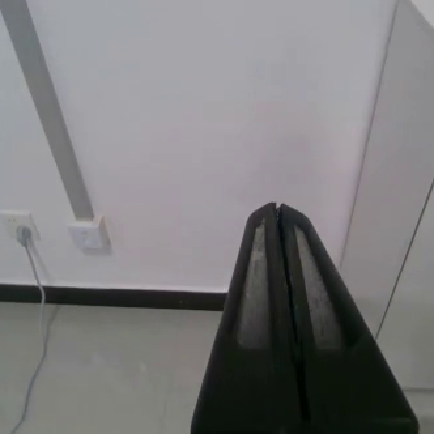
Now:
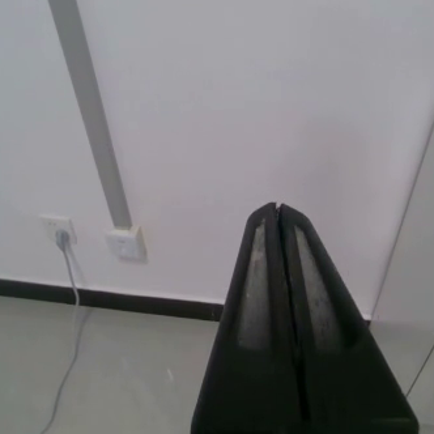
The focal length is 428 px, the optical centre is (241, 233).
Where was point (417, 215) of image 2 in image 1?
[367, 186]
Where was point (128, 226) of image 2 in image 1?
[91, 217]
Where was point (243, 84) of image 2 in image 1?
[194, 68]
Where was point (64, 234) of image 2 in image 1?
[26, 230]
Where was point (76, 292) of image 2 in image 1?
[42, 289]
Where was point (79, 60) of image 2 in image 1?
[29, 50]
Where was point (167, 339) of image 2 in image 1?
[137, 329]
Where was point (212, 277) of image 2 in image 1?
[182, 264]
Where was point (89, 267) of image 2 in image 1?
[53, 262]
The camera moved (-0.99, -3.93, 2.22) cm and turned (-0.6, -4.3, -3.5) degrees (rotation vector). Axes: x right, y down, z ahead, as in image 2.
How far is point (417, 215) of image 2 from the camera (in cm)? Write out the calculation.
In image 1: (367, 186)
Lens distortion: small
With the camera's turn undone = (367, 186) rotated by (0.6, 4.3, 3.5) degrees = (406, 189)
Shift in y = 189 - 215 = -26 px
Pixels from centre = 189 - 233 = -44 px
Depth = (focal length × move down - pixels from centre × move ahead) / shift = (428 × (-3.93) - (-44) × 2.22) / (-26) = (-1682.04 - (-97.68)) / (-26) = -1584.36 / (-26) = 60.9 cm
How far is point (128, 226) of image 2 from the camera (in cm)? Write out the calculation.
In image 1: (91, 217)
Lens distortion: small
With the camera's turn undone = (91, 217) rotated by (0.6, 4.3, 3.5) degrees = (127, 205)
Shift in y = 205 - 226 = -21 px
Pixels from centre = 205 - 233 = -28 px
Depth = (focal length × move down - pixels from centre × move ahead) / shift = (428 × (-3.93) - (-28) × 2.22) / (-21) = (-1682.04 - (-62.16)) / (-21) = -1619.88 / (-21) = 77.1 cm
